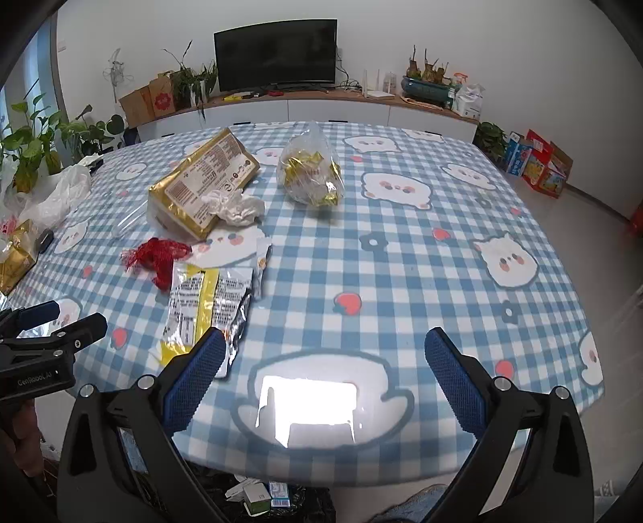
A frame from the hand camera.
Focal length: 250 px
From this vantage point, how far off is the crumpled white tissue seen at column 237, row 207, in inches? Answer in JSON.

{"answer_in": 9.8}

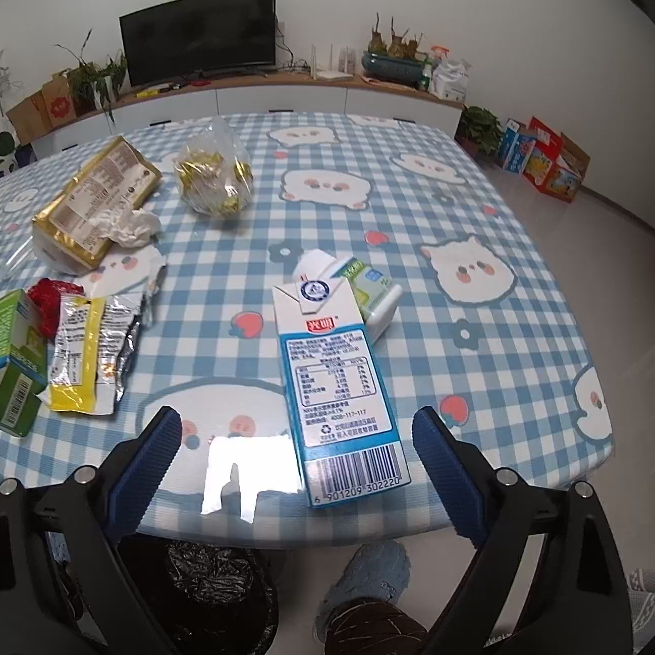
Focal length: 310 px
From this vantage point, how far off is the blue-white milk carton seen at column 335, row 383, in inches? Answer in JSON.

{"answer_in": 5.1}

